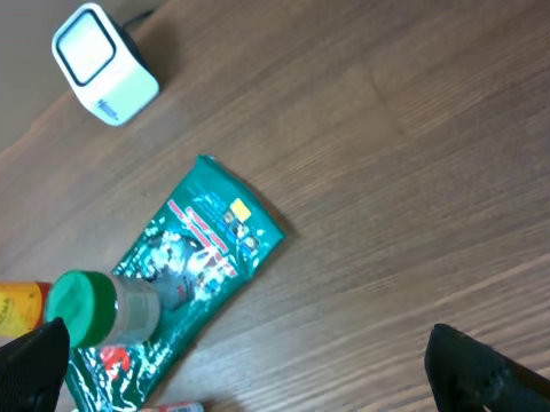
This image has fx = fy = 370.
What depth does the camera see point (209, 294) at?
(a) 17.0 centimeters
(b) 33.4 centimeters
(b)
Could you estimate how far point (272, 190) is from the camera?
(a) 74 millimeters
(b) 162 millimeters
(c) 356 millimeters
(c)
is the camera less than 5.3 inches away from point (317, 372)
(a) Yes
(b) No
(b)
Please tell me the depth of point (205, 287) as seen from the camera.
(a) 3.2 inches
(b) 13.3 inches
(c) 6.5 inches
(b)
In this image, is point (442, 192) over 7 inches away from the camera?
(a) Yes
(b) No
(a)
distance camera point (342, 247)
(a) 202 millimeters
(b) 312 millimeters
(b)
